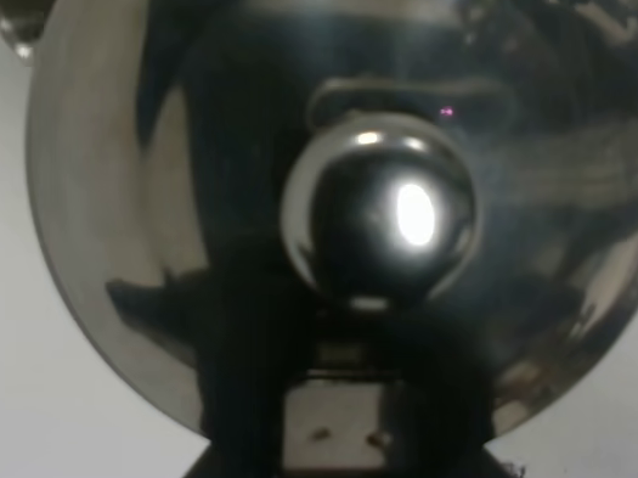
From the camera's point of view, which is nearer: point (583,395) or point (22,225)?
Point (583,395).

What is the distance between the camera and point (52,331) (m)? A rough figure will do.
0.29m.

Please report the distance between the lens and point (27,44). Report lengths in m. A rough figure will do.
0.20m.

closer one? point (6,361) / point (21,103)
Point (21,103).

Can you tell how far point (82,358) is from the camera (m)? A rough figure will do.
0.29m.

